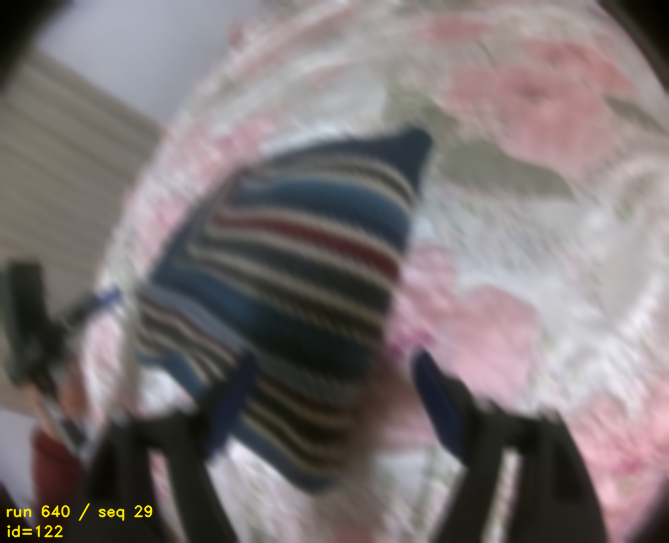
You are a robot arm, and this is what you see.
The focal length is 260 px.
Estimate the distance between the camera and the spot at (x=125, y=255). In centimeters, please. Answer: It's 44.8 centimeters away.
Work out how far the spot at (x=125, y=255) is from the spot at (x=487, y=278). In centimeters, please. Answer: Close to 66.5 centimeters.
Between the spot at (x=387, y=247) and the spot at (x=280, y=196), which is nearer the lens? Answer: It looks like the spot at (x=387, y=247) is nearer.
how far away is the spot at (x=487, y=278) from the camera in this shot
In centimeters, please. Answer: It's roughly 16.4 centimeters from the lens.
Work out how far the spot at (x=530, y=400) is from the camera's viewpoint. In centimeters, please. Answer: Around 12.0 centimeters.
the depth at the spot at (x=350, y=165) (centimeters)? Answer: Looks like 16.3 centimeters.
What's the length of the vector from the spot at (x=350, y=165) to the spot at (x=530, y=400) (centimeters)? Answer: I get 20.3 centimeters.
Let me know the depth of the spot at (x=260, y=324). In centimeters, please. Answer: Its depth is about 15.7 centimeters.
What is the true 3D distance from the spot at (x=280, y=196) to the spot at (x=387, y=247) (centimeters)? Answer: Around 9.1 centimeters, point to point.
